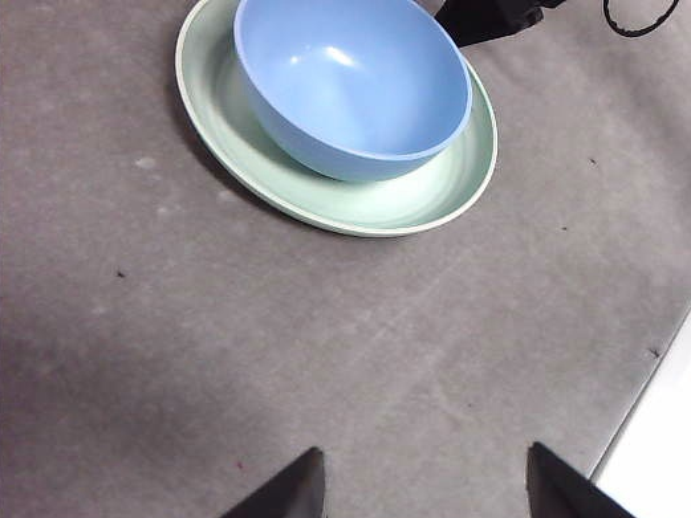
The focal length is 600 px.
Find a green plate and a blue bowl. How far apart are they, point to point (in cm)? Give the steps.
Green plate: at (427, 198), depth ≈ 38.6 cm
Blue bowl: at (360, 82), depth ≈ 40.1 cm
Gap in the image plane ≈ 9.1 cm
Depth gap = 40.1 - 38.6 = 1.5 cm
Total distance = √(gap in the image plane² + depth gap²) = √(9.1² + 1.5²) = 9.2 cm
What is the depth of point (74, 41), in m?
0.340
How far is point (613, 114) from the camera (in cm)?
51.3
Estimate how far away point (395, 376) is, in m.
0.331
